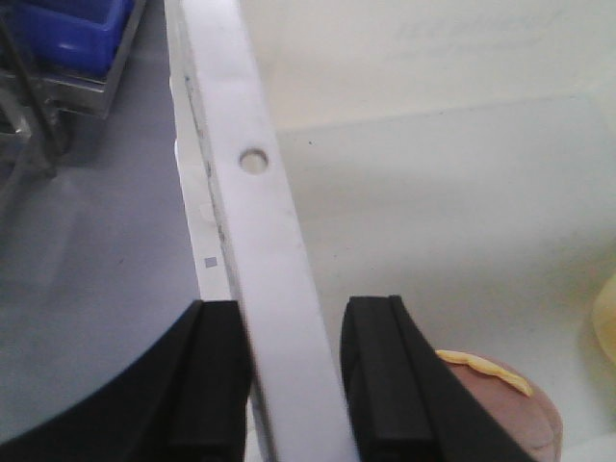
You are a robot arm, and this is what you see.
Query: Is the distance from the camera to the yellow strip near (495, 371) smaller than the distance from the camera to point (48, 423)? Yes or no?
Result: No
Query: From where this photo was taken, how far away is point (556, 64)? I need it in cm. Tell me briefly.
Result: Roughly 38.7 centimetres.
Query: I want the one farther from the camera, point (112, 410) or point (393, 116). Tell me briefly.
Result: I'd go with point (393, 116).
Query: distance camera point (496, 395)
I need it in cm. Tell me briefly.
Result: 30.8 centimetres from the camera.
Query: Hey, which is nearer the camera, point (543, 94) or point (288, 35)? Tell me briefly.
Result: Point (288, 35), by the look of it.
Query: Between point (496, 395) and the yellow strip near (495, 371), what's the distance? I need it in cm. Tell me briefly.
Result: Best guess: 1.6 centimetres.
